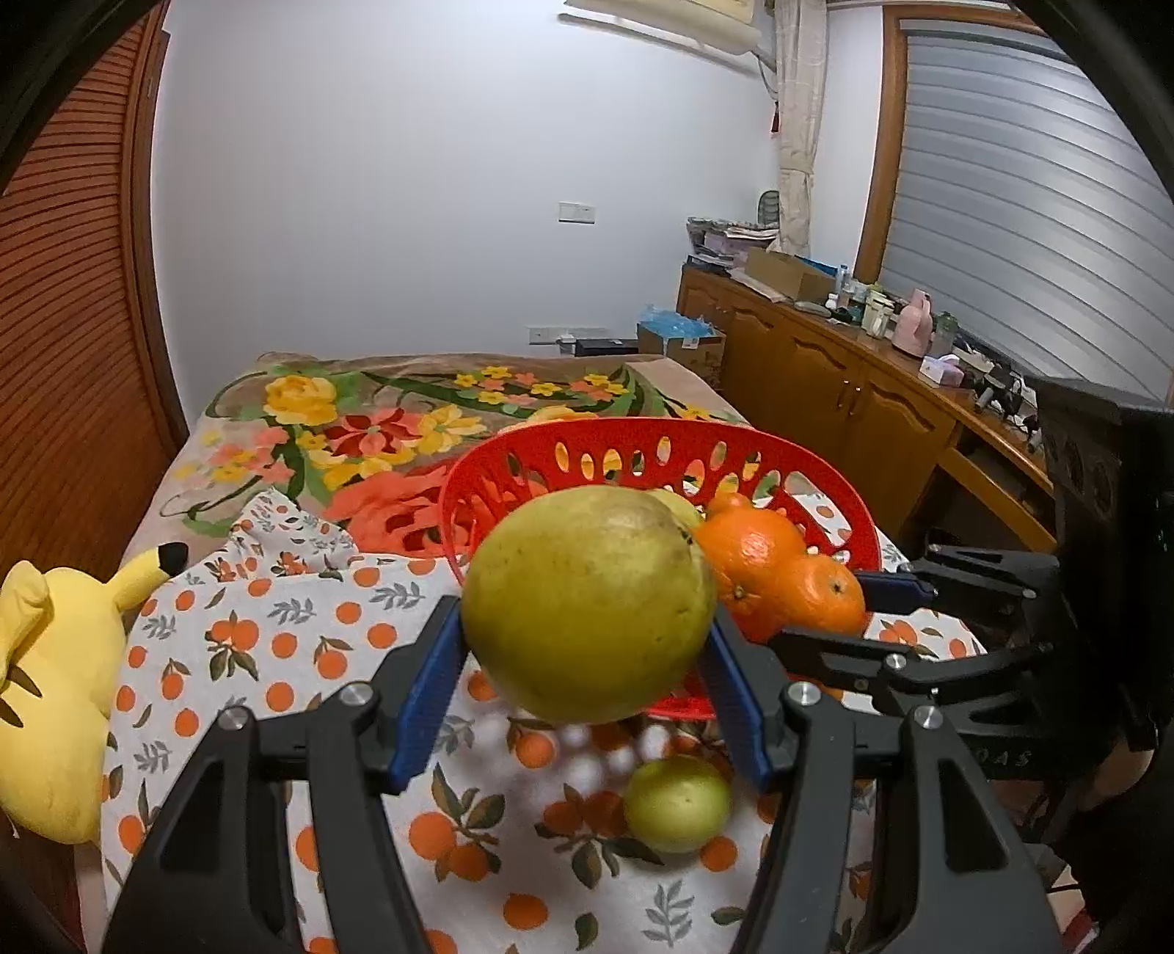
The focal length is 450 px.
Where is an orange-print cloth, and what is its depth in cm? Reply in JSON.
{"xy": [519, 853], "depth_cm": 16.4}
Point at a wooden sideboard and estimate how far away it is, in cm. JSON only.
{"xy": [813, 382], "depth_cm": 143.7}
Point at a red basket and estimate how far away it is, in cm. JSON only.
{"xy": [519, 465], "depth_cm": 29.8}
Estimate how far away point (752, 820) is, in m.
0.181
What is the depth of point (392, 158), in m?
1.347
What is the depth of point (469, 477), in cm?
24.7
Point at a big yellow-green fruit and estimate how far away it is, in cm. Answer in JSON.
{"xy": [588, 601], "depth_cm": 8.4}
